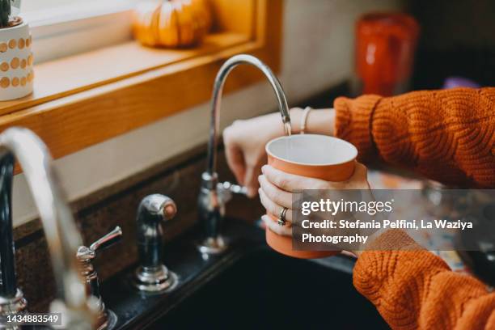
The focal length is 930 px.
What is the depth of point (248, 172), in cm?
109.5
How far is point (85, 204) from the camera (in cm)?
100.0
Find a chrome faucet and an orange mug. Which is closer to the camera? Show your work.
Chrome faucet: pixel (209, 178), depth ≈ 105.8 cm
Orange mug: pixel (309, 165), depth ≈ 90.0 cm
Comparison: 90.0 < 105.8
Closer to the camera: orange mug
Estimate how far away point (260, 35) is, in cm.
121.9
